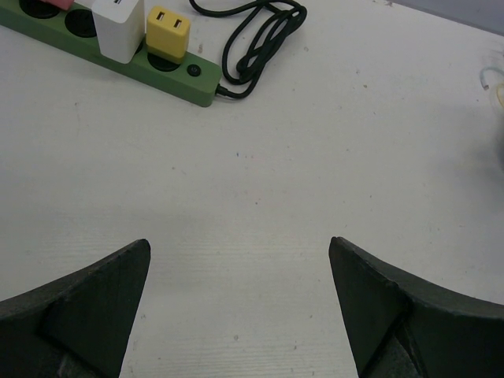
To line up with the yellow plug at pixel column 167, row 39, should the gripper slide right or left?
left
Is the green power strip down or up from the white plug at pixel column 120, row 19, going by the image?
down
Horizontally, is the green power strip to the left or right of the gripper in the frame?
left
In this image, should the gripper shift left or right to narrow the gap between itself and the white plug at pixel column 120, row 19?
left
